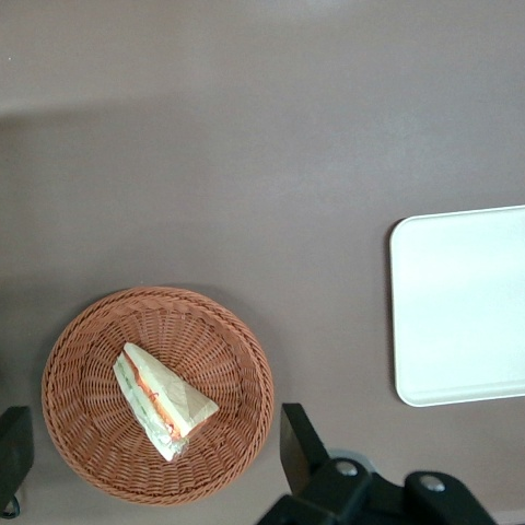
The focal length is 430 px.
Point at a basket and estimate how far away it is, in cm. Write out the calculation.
Pixel: (83, 350)
Edges: (42, 395), (272, 395)
Apparent size = 272 - 42 = 230 px
Physical size ≈ 29.1 cm
Distance from the camera = focal length · physical size / apparent size = 430 · 29.1 / 230 = 54.4 cm
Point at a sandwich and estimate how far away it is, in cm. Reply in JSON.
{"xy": [162, 400], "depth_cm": 48.8}
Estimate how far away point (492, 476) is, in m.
0.615
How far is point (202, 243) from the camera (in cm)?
56.2
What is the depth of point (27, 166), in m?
0.545
